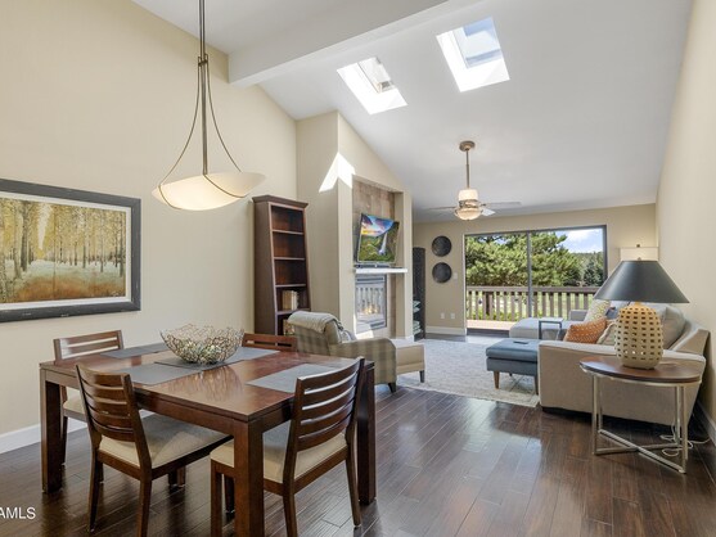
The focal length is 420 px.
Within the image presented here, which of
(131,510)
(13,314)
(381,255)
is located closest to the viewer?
(131,510)

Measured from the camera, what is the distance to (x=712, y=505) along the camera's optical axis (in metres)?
2.27

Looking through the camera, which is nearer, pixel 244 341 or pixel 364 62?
pixel 244 341

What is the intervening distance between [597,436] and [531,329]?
111 inches

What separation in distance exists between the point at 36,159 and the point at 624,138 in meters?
6.21

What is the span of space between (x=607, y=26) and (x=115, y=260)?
4898mm

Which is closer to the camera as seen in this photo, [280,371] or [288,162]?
[280,371]

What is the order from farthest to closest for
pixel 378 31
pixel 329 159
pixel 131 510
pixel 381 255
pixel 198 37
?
pixel 381 255
pixel 329 159
pixel 198 37
pixel 378 31
pixel 131 510

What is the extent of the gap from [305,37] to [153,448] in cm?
380

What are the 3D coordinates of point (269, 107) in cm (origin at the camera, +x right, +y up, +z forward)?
(-114, 207, 530)

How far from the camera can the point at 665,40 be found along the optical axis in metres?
3.98

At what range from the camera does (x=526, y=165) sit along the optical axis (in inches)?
240

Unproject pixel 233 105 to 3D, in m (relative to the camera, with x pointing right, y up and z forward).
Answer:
(-1.44, 1.87, 4.75)

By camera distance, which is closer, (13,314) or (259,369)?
(259,369)

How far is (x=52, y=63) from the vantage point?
10.4 ft

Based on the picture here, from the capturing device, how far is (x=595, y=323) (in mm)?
3793

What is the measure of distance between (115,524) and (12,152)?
266 centimetres

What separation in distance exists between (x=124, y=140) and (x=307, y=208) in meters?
2.41

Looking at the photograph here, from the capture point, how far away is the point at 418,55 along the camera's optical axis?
14.5ft

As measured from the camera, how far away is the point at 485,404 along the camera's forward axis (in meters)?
3.96

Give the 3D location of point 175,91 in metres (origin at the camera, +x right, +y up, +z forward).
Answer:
(-1.82, 1.76, 4.10)

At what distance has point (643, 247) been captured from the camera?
6.69 meters

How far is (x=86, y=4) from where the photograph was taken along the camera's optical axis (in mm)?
3405
